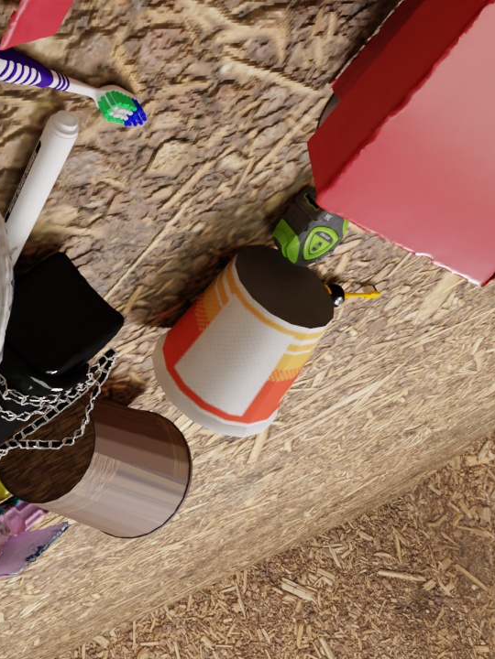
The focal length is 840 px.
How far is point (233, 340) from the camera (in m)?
0.65
